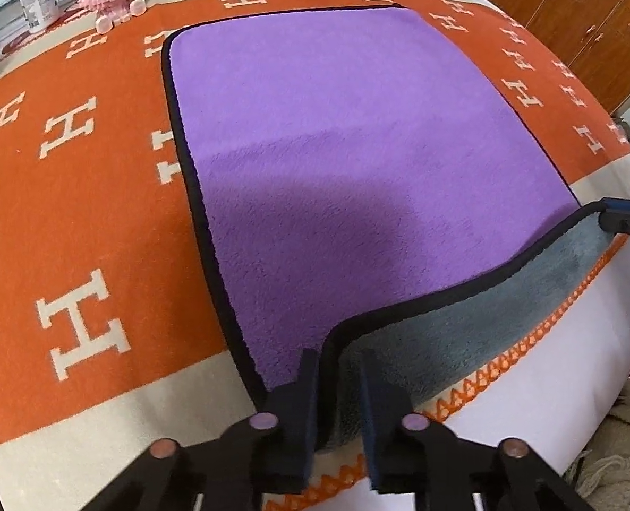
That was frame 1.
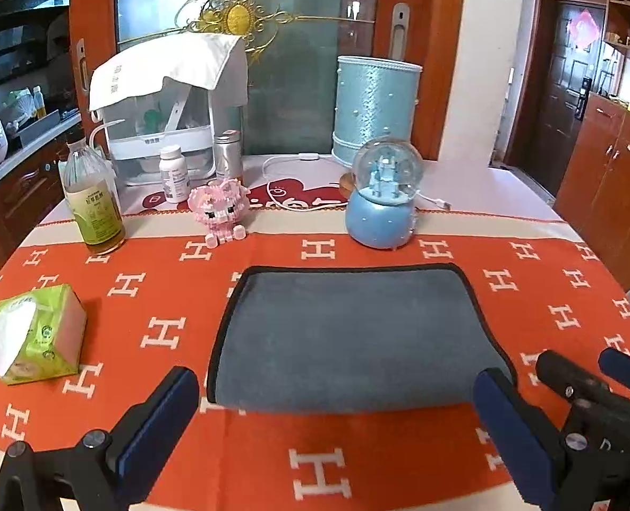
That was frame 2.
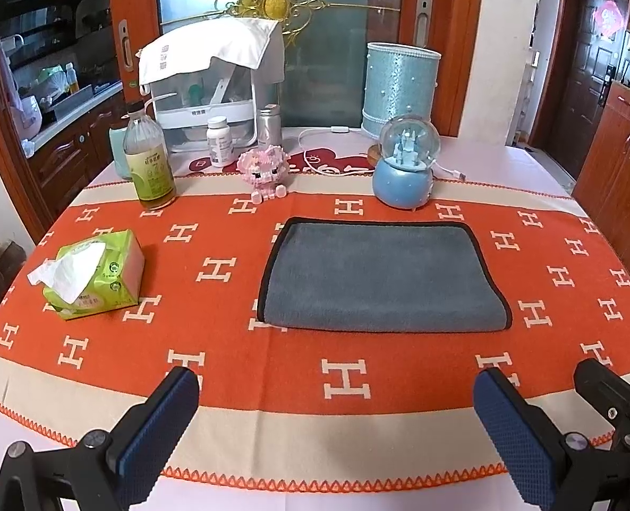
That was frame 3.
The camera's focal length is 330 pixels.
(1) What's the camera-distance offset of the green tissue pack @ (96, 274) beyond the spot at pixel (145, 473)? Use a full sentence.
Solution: The depth offset of the green tissue pack @ (96, 274) relative to the spot at pixel (145, 473) is 27.2 centimetres.
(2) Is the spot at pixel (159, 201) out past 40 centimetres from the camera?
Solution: yes
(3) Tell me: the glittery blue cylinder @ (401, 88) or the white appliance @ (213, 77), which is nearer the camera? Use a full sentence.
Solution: Of the glittery blue cylinder @ (401, 88) and the white appliance @ (213, 77), the shallower in depth is the glittery blue cylinder.
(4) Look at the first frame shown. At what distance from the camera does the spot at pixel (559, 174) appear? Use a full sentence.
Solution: By my estimate, the spot at pixel (559, 174) is 22.8 centimetres from the camera.
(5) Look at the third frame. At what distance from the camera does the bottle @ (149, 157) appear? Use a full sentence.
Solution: In camera coordinates, the bottle @ (149, 157) has a depth of 47.4 centimetres.
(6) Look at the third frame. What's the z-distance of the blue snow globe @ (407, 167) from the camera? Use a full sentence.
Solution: The camera sees the blue snow globe @ (407, 167) at a depth of 48.4 centimetres.
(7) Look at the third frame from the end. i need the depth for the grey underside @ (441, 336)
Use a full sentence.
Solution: From the lens, the grey underside @ (441, 336) is about 13.7 centimetres away.
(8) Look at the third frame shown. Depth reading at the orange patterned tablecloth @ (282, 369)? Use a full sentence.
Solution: Relative to the camera, the orange patterned tablecloth @ (282, 369) sits at a depth of 32.4 centimetres.
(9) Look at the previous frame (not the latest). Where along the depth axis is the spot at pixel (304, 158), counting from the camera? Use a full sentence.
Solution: The spot at pixel (304, 158) is at a depth of 72.0 centimetres.
